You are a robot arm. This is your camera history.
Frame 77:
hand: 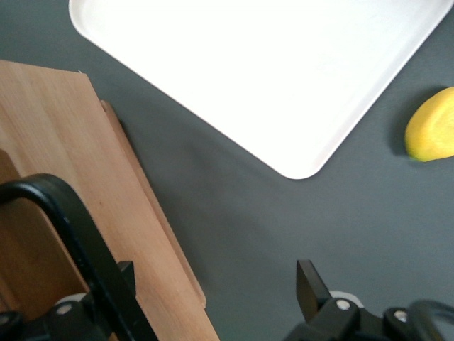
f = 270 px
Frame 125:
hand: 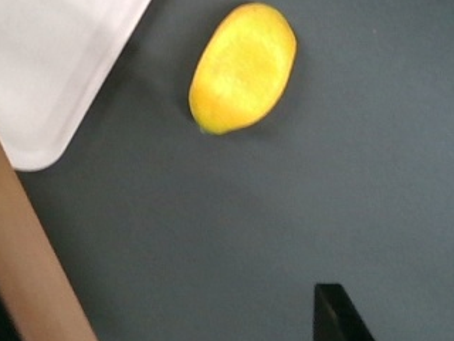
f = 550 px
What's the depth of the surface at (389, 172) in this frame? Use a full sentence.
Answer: From where the picture was taken, the surface at (389, 172) is about 38.6 centimeters away.
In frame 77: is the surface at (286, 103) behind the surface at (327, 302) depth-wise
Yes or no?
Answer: Yes
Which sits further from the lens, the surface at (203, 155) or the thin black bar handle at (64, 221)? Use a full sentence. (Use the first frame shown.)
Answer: Of the thin black bar handle at (64, 221) and the surface at (203, 155), the more remote from the camera is the surface at (203, 155).
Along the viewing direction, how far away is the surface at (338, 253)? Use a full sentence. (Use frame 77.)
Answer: The z-distance from the camera to the surface at (338, 253) is 37.6 centimeters.
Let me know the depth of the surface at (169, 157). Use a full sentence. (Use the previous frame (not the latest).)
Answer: The depth of the surface at (169, 157) is 38.7 centimeters.
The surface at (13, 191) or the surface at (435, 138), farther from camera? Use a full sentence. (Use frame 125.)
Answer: Between the surface at (13, 191) and the surface at (435, 138), the greater distance from the camera belongs to the surface at (435, 138).
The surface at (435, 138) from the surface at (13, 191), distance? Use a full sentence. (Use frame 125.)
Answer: Measured point to point, the surface at (435, 138) and the surface at (13, 191) are 28.2 centimeters apart.
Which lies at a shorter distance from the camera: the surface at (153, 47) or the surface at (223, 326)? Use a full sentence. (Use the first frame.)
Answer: Of the surface at (153, 47) and the surface at (223, 326), the camera is closer to the surface at (153, 47).
